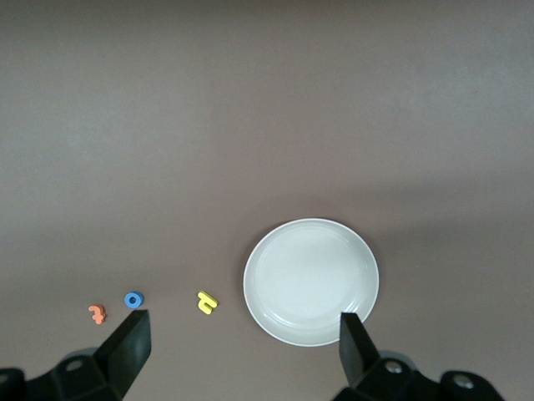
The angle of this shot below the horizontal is 81°.
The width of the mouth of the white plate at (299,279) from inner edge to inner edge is 18.7 cm.
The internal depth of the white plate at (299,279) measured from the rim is 1.8 cm.
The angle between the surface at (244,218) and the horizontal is 0°.
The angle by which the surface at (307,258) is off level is 1°.
